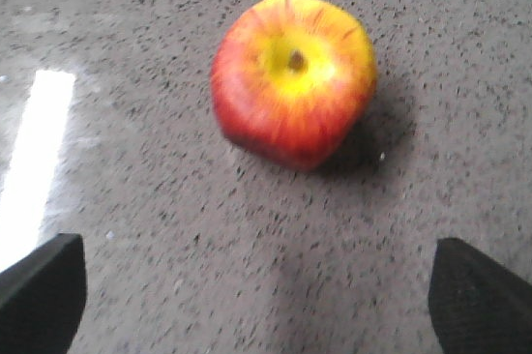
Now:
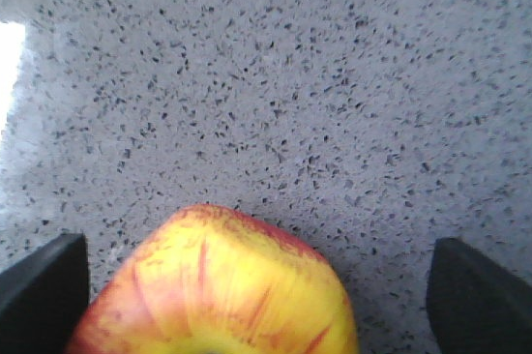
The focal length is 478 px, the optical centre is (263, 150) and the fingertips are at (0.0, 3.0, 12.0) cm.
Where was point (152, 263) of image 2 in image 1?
[261, 3]
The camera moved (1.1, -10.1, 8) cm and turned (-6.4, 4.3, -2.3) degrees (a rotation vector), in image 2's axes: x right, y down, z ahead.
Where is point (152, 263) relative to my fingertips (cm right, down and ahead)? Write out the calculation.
Match in image 1: (261, 3)
Lens distortion: small
Without the rotation = (261, 3) rotated by (6.4, -4.3, 2.3) degrees = (231, -59)
Parallax in y = -59 - 263 = -322 px
Pixels from centre = -59 - 150 = -209 px
Depth = (focal length · move down - pixels from centre · move ahead) / parallax = (478 · (-10.1) - (-209) · 8) / (-322) = (-4827.8 - (-1672)) / (-322) = -3155.8 / (-322) = 9.8 cm
Right of the camera = (x - centre x) · depth / focal length = (152 - 263) · 9.8 / 478 = -2.3 cm
Down from the camera = (y - centre y) · depth / focal length = (263 - 150) · 9.8 / 478 = 2.3 cm
Offset = (right, down, depth) - fingertips = (-2.3, 2.3, 9.8) - (0.0, 3.0, 12.0) = (-2.3, -0.7, -2.2) cm
If I closed now, would that point be between the fingertips? maybe
